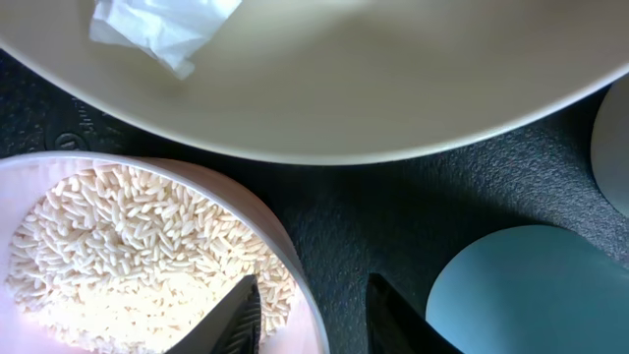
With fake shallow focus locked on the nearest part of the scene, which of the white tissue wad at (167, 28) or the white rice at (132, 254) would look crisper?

The white tissue wad

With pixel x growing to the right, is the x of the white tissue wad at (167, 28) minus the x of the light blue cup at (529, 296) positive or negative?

Negative

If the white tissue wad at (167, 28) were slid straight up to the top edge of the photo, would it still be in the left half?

Yes

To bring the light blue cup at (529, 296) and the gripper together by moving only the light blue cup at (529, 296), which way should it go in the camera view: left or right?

Left

